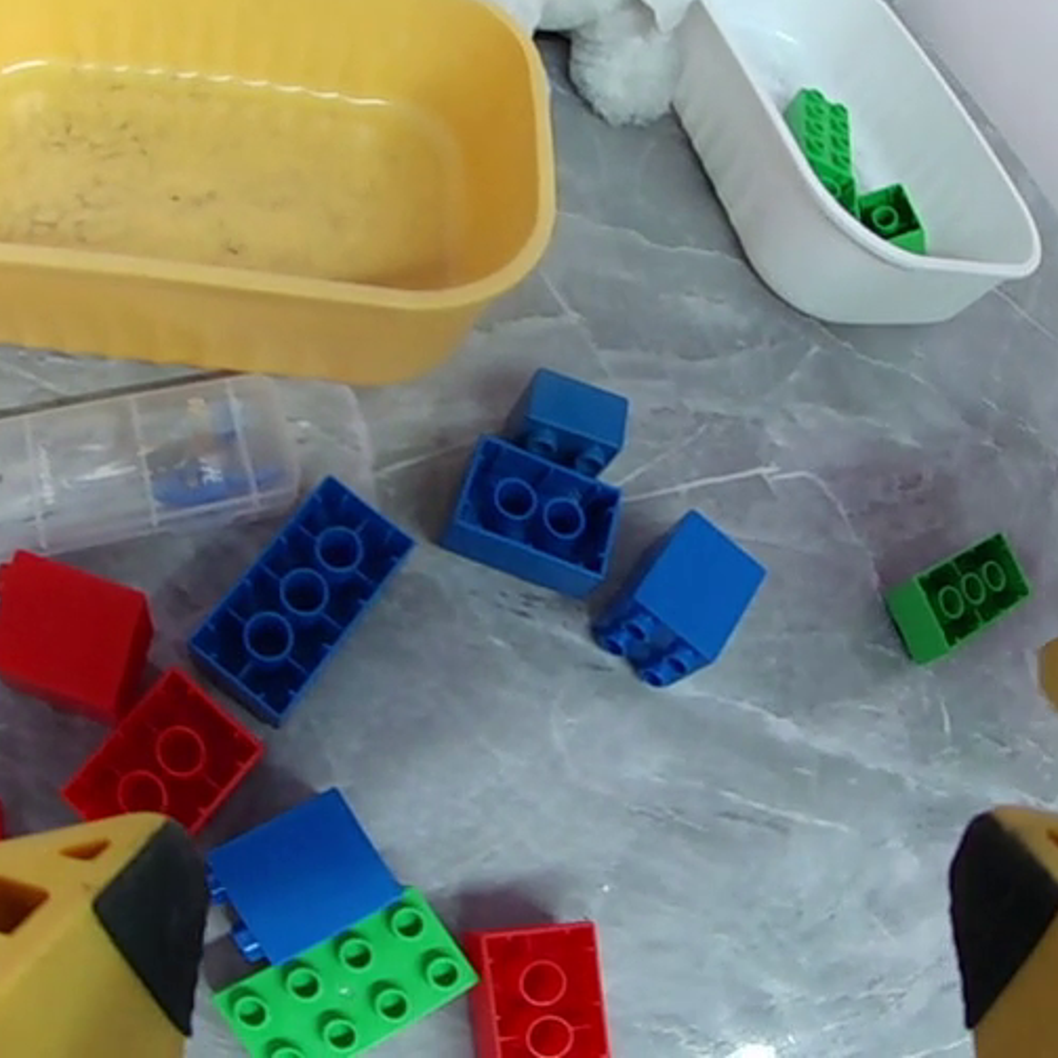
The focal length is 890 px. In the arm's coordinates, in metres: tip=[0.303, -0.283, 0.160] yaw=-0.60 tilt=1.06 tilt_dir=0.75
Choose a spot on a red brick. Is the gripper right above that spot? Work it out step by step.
Red brick: at (539, 987)
Going straight down, the gripper lands at: (399, 888)
Error right in the picture ≈ 0.040 m
Error up in the picture ≈ -0.026 m
Picture right, in the arm's axes = (cos(yaw), sin(yaw)) = (cos(-0.60), sin(-0.60)) = (0.825, -0.565)
Picture up, in the arm's axes = (-sin(yaw), cos(yaw)) = (0.565, 0.825)
Move = error right · picture right + error up · picture up = 0.040 · (0.825, -0.565) + (-0.026) · (0.565, 0.825) = (0.018, -0.044) m
Target = tip + move = (0.303, -0.283) + (0.018, -0.044) = (0.321, -0.327) m
Distance to move = √(0.018² + (-0.044)²) = 0.048 m
Lined up (within 0.02 m)? 0.048 ≥ 0.02, so no
